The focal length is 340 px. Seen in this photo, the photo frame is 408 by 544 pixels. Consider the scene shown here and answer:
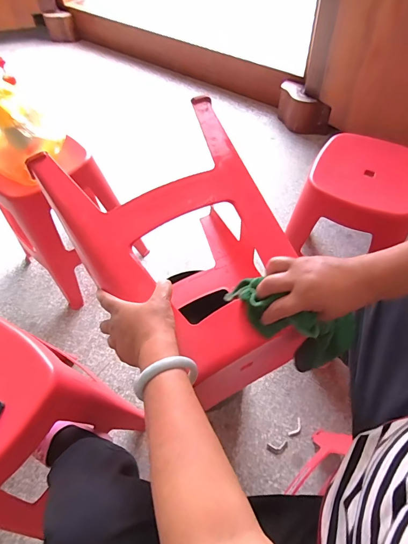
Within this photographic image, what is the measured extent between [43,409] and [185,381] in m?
0.404

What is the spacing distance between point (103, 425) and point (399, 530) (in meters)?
0.707

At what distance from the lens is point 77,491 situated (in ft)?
1.229

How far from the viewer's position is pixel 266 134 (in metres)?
1.831

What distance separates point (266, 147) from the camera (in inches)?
71.58

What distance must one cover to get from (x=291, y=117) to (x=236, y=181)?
1408mm

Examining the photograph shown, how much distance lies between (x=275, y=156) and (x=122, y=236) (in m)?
1.446

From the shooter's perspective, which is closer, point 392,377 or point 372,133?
point 392,377

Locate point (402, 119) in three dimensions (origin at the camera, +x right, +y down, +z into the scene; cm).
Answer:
(83.3, -63.9, 140.7)

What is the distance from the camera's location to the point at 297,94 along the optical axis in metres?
1.702

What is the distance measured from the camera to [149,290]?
483mm

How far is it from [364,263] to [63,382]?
1.907ft

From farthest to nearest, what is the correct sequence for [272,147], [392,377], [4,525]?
[272,147], [4,525], [392,377]

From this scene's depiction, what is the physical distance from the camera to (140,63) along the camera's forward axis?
94.82 inches

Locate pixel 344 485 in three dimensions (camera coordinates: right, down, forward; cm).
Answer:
(15.2, 23.0, 36.0)

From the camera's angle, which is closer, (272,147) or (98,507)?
(98,507)

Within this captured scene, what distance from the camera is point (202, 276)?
33.99 inches

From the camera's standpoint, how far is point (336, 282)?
1.330ft

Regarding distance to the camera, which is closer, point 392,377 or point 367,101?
point 392,377

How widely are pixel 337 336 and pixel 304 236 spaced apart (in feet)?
1.687

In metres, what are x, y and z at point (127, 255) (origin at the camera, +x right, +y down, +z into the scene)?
(-0.117, -0.025, 0.513)

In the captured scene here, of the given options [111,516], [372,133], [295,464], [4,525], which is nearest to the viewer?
[111,516]

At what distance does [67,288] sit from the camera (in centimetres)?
118.5
